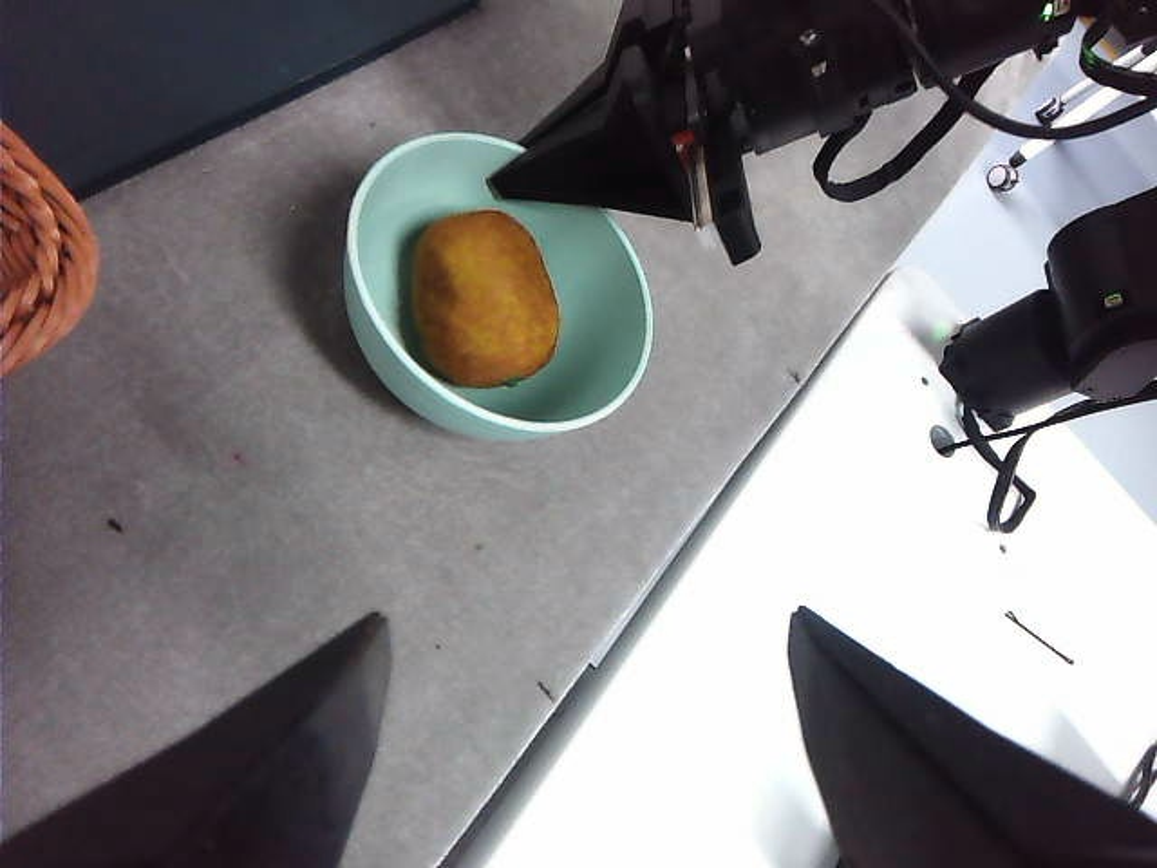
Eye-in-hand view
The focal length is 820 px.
How wide is the golden fruit, for grasping purposes?
Roughly 2.1 inches.
Checking: how far is the golden fruit seen at x=483, y=299 from the bowl seen at x=384, y=346?
Roughly 1.9 inches.
